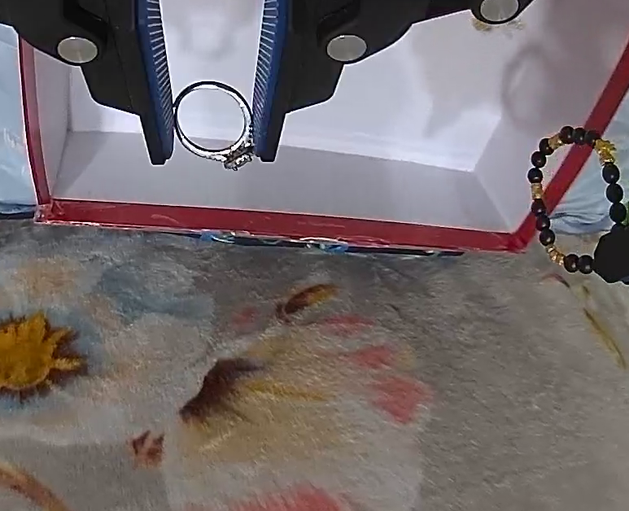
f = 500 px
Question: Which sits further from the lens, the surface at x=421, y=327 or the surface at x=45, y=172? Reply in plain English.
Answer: The surface at x=421, y=327 is deeper.

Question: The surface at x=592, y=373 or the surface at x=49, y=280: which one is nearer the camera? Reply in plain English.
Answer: The surface at x=49, y=280 is closer to the camera.

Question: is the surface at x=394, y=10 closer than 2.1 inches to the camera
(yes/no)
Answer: no

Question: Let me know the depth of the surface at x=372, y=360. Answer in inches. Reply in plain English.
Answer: Roughly 13.4 inches.

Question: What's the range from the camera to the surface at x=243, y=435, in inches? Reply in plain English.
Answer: Close to 10.8 inches.

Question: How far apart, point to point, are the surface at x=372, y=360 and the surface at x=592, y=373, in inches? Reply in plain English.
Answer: My estimate is 8.4 inches.

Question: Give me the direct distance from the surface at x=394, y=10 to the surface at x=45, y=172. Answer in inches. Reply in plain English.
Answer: That's roughly 8.9 inches.

